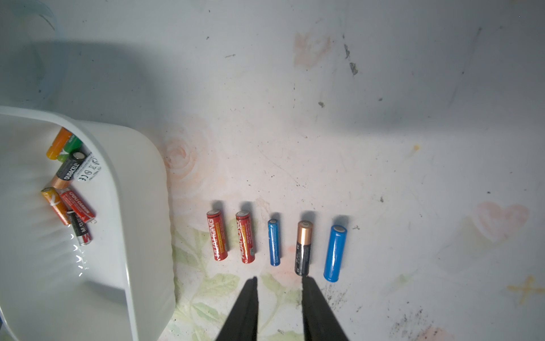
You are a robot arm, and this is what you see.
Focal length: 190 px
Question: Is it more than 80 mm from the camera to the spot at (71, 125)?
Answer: yes

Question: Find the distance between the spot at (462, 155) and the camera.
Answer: about 14.7 cm

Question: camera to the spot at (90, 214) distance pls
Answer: about 22.1 cm

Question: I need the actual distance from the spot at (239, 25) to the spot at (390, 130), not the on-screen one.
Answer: about 14.4 cm

